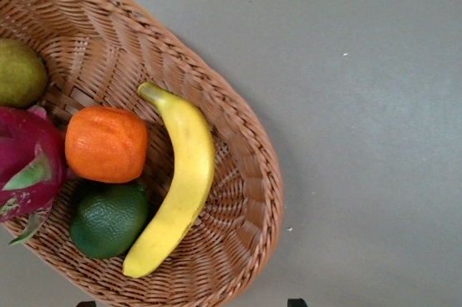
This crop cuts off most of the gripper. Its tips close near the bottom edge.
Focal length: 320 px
the basket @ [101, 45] left/right of gripper	left
fingers-to-banana vertical offset, tool frame (metres; positive means up)	+0.103
tool-frame planar end effector move to the green fruit @ [109, 218] (metres; positive means right and up)	(-0.084, +0.017)
